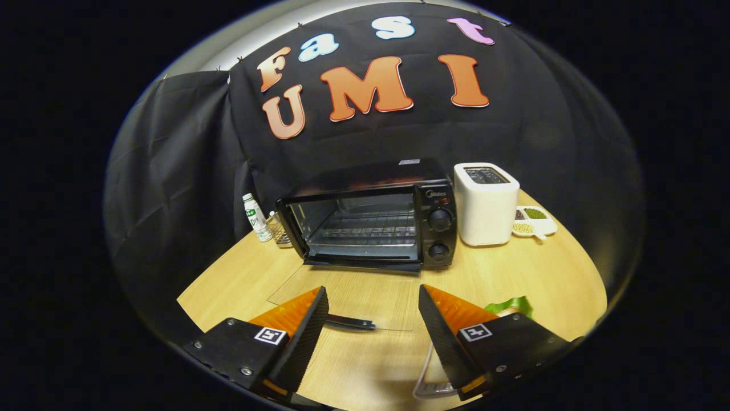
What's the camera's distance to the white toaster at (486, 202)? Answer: 30.0 centimetres
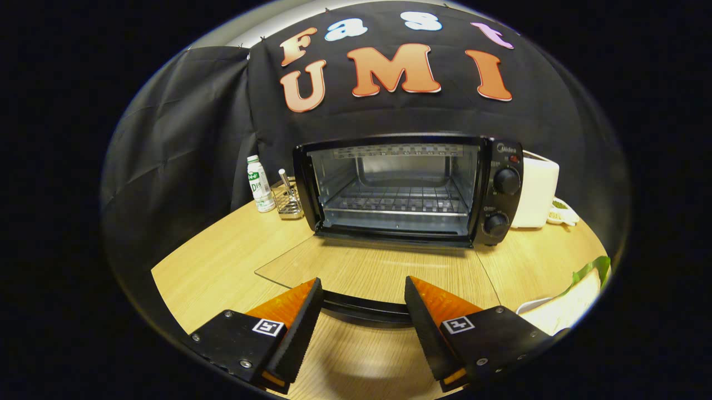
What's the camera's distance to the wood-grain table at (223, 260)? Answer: 30.0 centimetres
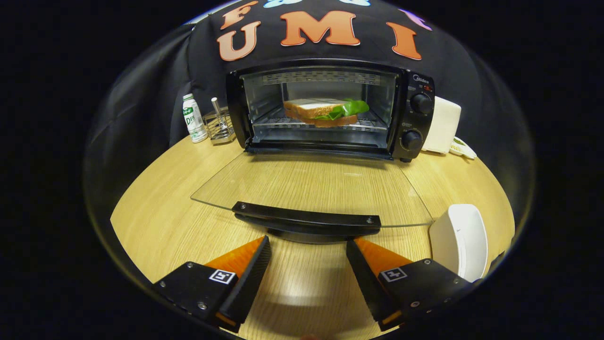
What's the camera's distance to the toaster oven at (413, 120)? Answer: 18.2 centimetres
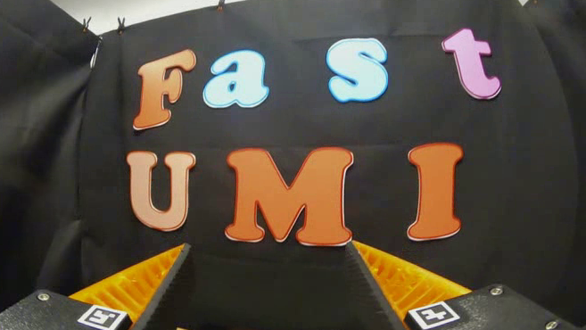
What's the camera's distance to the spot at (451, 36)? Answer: 75.2 centimetres
